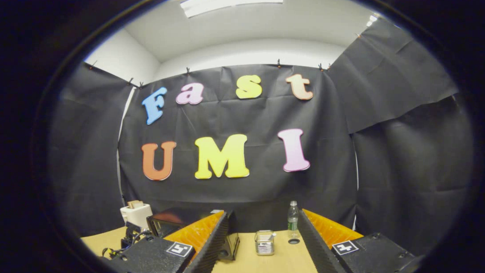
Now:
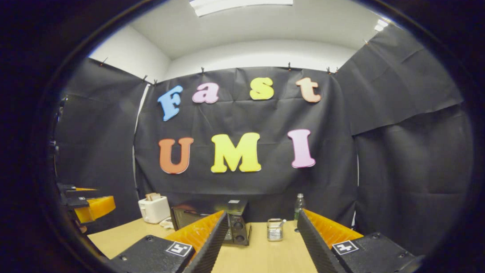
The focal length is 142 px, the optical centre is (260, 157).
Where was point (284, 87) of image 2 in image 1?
[273, 85]
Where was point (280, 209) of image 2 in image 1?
[271, 218]
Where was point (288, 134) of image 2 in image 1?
[279, 134]
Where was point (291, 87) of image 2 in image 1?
[281, 84]
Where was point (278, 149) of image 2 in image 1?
[268, 151]
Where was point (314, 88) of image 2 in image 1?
[306, 85]
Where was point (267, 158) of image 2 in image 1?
[256, 162]
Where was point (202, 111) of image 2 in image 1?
[186, 113]
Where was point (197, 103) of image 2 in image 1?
[181, 104]
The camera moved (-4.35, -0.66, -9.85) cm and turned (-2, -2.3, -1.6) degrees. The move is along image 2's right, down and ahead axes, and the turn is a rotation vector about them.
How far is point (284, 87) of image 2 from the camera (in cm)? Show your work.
Match in image 1: (273, 85)
Lens distortion: too large to triangulate
Depth ≈ 102.9 cm
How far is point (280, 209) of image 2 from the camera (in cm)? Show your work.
Match in image 1: (271, 218)
Lens distortion: too large to triangulate
Depth ≈ 91.8 cm
